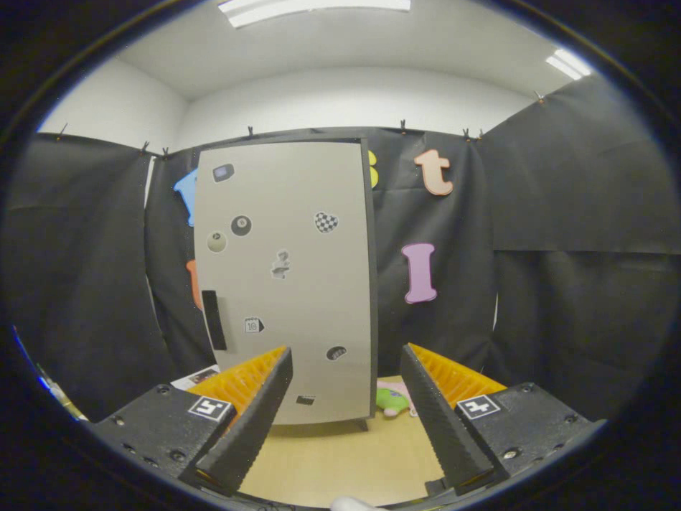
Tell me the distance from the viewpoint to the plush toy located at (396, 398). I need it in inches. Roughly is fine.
26 in.
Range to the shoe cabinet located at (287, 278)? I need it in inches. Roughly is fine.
18 in.
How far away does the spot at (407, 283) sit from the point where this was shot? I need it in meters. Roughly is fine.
1.14 m.
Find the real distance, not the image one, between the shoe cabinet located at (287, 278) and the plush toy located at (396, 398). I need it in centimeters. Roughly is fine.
65 cm.
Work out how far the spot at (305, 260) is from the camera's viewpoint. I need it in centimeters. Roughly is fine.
45 cm.
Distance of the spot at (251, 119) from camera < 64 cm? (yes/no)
No.
